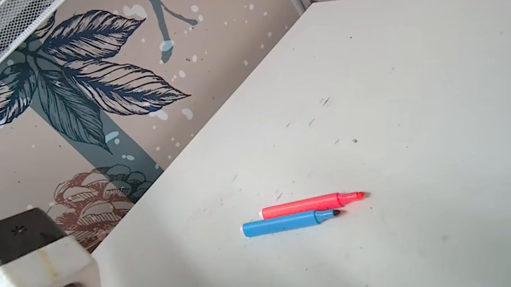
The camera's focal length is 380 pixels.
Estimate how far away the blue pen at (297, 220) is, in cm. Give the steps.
Real span ≈ 11.5 cm
Edges: (243, 231), (340, 212)
Span in the image = √((340 − 243)² + (231 − 212)²) = 99 px
Distance from the camera = focal length × real span ÷ span in the image = 380 × 11.5 ÷ 99 = 44.1 cm
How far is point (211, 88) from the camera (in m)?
0.795
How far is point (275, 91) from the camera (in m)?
0.643
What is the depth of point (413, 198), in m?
0.362
